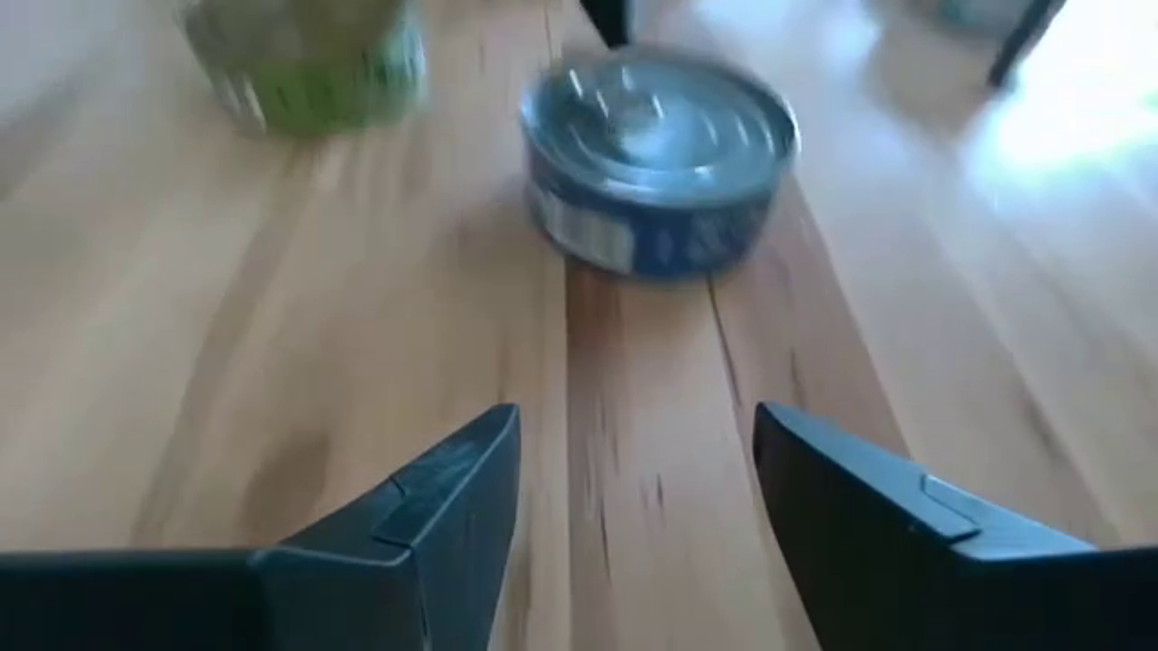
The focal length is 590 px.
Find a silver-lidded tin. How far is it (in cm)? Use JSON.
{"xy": [661, 136], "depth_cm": 17.6}
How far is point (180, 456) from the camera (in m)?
0.14
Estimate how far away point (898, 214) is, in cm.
21.0
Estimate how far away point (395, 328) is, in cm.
16.5
